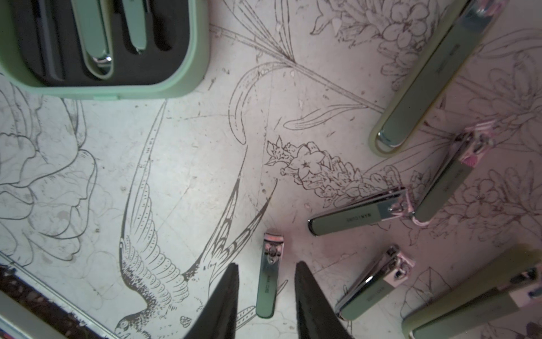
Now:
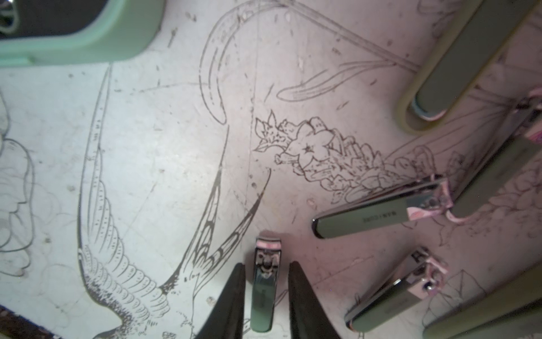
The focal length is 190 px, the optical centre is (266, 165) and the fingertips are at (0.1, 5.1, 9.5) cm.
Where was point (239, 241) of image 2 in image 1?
[250, 236]
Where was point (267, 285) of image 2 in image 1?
[272, 272]
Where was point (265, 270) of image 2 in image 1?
[270, 257]
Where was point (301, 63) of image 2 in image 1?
[301, 104]
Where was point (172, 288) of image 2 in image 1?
[192, 275]
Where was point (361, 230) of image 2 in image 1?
[345, 228]
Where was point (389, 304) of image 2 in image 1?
[369, 292]
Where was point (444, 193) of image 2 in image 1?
[406, 200]
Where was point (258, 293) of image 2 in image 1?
[264, 279]
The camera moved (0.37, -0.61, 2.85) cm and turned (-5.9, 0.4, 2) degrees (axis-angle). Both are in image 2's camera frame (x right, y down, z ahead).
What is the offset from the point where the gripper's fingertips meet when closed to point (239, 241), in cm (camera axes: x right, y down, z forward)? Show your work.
Match in image 1: (250, 236)
Lens distortion: small
With the camera's turn undone = (250, 236) rotated by (5.9, -0.4, -2) degrees = (251, 215)
Parallax in y = 215 − 241 = -26 px
Pixels from centre = 215 − 165 = 50 px
Depth = (focal length × move down − pixels from centre × move ahead) / parallax = (190 × (-0.61) − 50 × 2.85) / (-26) = (-115.9 − 142.5) / (-26) = -258.4 / (-26) = 9.9 cm
Right of the camera ≈ -1.4 cm
Down from the camera ≈ 3.7 cm
From the fingertips = (right, down, depth) − fingertips = (-1.4, 3.7, 9.9) − (0.1, 5.1, 9.5) = (-1.5, -1.4, 0.4) cm
Between the fingers? maybe
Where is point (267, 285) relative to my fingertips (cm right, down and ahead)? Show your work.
Match in image 1: (272, 272)
Lens distortion: small
With the camera's turn undone = (272, 272) rotated by (5.9, -0.4, -2) degrees = (274, 247)
Parallax in y = 247 − 285 = -38 px
Pixels from centre = 247 − 165 = 82 px
Depth = (focal length × move down − pixels from centre × move ahead) / parallax = (190 × (-0.61) − 82 × 2.85) / (-38) = (-115.9 − 233.7) / (-38) = -349.6 / (-38) = 9.2 cm
Right of the camera ≈ 0.0 cm
Down from the camera ≈ 5.4 cm
From the fingertips = (right, down, depth) − fingertips = (0.0, 5.4, 9.2) − (0.1, 5.1, 9.5) = (-0.1, 0.3, -0.3) cm
Between the fingers? yes
